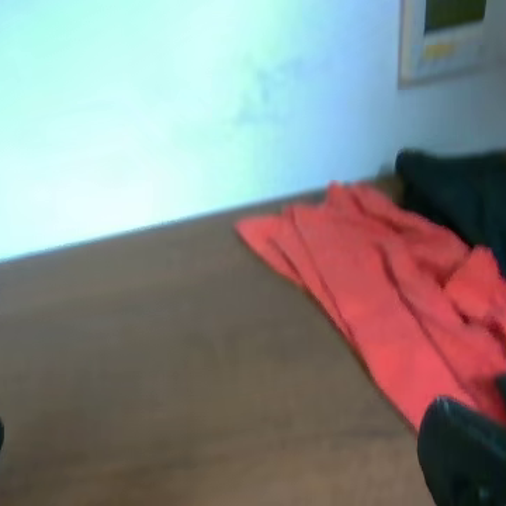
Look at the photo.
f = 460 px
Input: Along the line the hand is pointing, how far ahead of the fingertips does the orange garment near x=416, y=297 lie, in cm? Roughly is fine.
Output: Around 31 centimeters forward.
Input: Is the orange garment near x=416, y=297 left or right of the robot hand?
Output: Looks like right.
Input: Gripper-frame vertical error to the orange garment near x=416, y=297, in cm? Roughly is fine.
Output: Shift 15 centimeters down.
